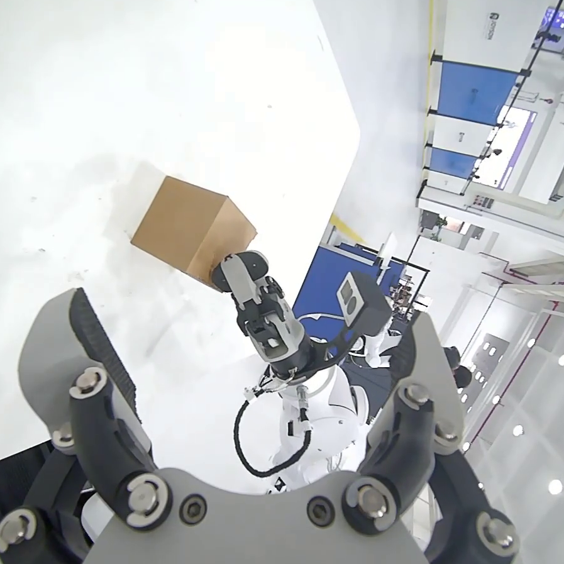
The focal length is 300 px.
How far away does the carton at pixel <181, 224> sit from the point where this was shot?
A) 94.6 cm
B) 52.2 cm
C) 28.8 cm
C
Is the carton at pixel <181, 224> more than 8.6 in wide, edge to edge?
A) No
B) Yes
A
